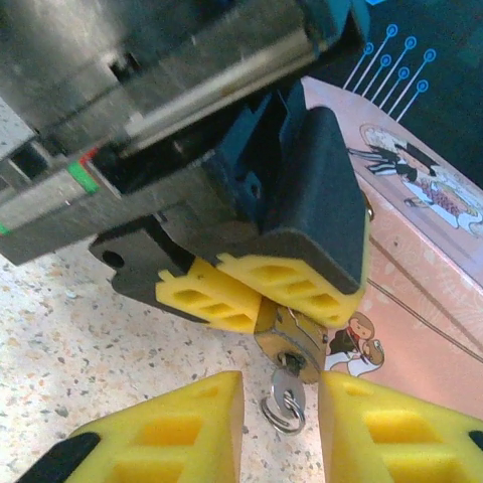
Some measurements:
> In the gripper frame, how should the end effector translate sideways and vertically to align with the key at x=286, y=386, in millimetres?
right by 2, down by 24
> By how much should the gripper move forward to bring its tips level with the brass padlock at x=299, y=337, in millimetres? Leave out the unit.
26
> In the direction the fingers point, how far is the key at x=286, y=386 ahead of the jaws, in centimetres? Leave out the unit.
2.4
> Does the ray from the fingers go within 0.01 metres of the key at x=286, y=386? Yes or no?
no
